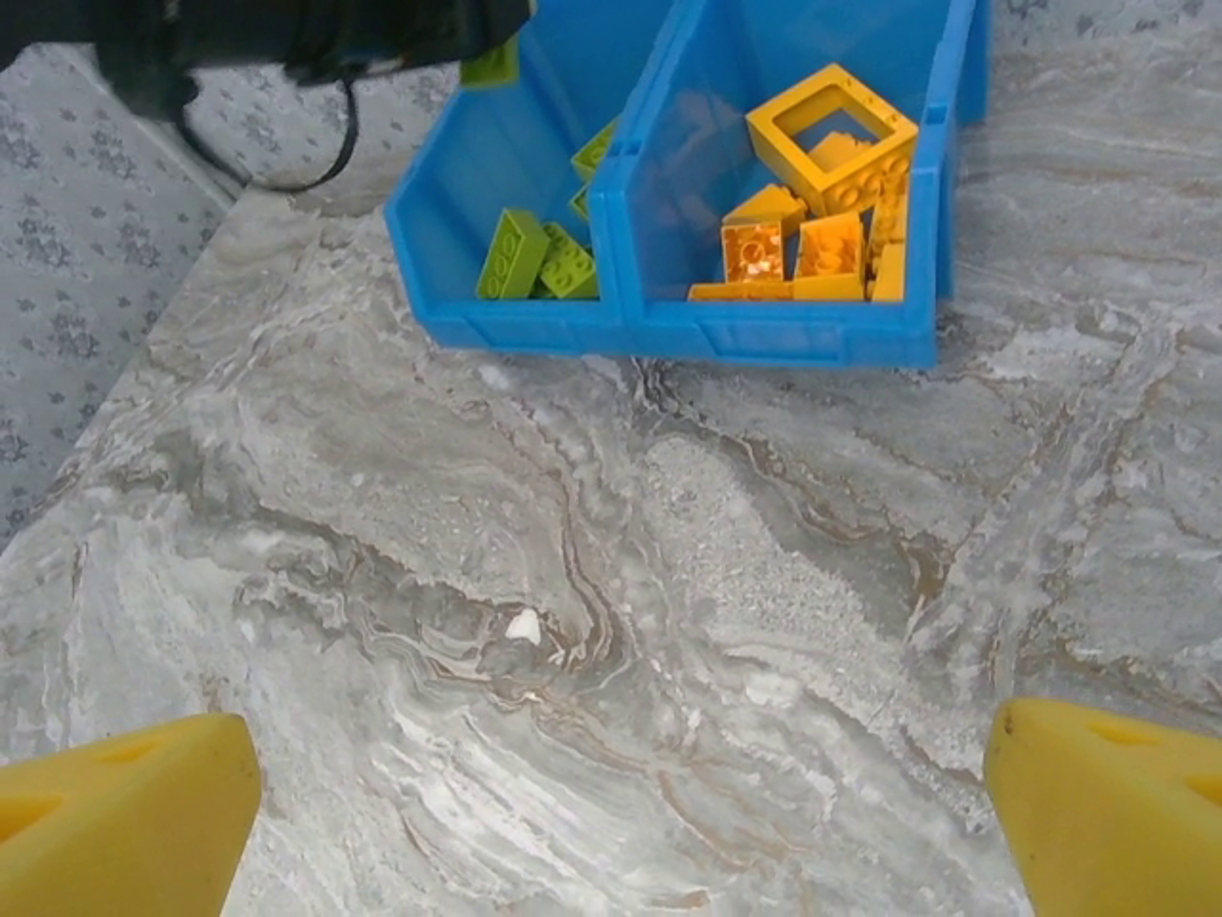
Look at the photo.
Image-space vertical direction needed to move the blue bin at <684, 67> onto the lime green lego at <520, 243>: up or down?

down

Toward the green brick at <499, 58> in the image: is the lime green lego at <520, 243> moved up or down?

up

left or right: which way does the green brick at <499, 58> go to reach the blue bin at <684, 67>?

right

